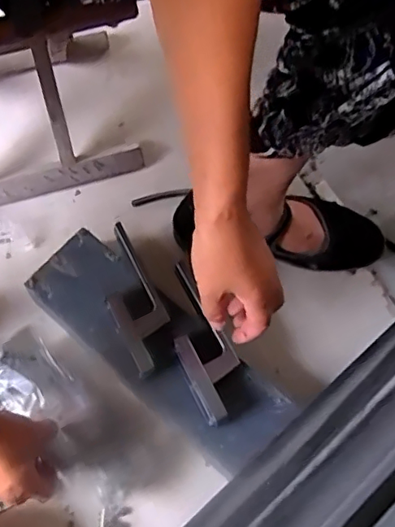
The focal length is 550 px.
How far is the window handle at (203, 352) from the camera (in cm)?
58.6
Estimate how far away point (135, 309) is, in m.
0.59
